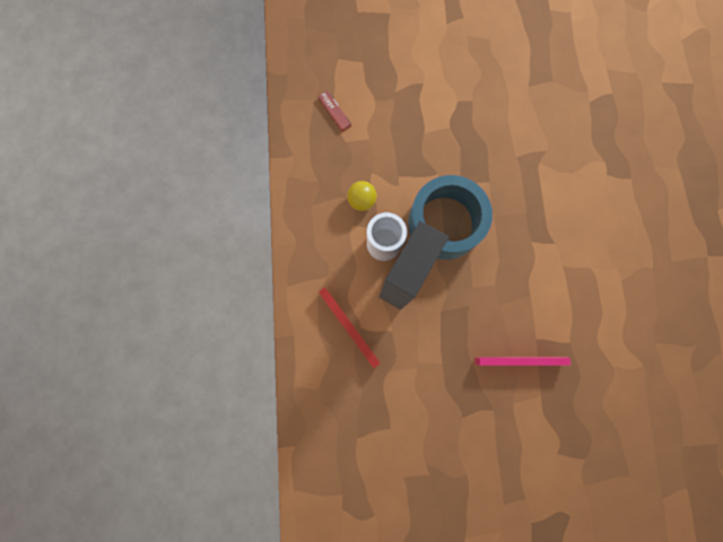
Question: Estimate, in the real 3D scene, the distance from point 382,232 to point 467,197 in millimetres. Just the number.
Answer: 122

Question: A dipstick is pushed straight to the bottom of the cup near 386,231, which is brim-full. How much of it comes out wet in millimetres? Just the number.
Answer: 56

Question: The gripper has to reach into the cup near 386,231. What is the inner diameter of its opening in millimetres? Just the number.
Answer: 39

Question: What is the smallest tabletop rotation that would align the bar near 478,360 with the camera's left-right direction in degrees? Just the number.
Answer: 0

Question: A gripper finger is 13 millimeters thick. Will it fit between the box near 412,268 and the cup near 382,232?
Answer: No

